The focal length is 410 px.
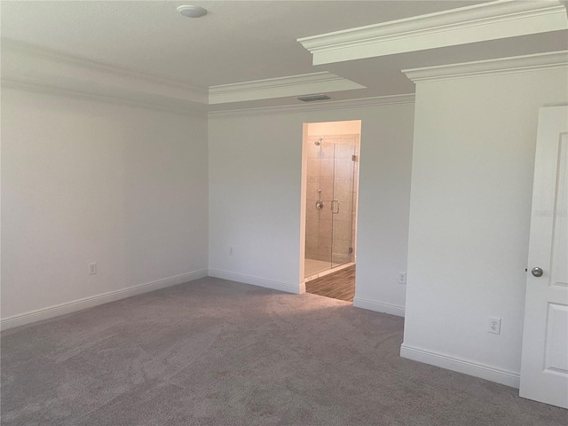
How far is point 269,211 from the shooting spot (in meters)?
5.40

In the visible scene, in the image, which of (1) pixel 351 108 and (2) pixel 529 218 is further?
(1) pixel 351 108

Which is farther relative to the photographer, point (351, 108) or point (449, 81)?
point (351, 108)

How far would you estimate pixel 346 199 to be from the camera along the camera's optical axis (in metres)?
6.87

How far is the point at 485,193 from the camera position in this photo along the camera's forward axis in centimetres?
304

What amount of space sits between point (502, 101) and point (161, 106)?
12.3ft

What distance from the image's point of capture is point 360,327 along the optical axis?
162 inches

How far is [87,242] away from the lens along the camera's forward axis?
4.49 metres

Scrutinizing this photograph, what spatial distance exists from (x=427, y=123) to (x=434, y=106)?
5.3 inches

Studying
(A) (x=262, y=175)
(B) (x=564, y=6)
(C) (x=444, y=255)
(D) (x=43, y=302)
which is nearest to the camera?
(B) (x=564, y=6)

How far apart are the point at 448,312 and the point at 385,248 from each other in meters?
1.36

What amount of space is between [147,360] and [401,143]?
3.21m

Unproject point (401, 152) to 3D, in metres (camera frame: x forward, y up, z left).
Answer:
(4.37, 0.64, -1.25)

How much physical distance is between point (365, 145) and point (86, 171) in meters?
3.04

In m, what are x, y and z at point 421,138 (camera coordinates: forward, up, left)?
(3.29, 0.59, -1.09)

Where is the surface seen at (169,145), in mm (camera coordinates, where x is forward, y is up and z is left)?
(5266, 855, 1467)

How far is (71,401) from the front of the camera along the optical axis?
8.96 ft

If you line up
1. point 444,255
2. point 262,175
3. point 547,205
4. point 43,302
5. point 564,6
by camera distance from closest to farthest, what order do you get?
point 564,6 → point 547,205 → point 444,255 → point 43,302 → point 262,175

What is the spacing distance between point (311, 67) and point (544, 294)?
2612 millimetres

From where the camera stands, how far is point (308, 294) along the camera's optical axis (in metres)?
5.25

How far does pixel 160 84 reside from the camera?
4.42m

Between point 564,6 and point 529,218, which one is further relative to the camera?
point 529,218

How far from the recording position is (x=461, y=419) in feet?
8.55
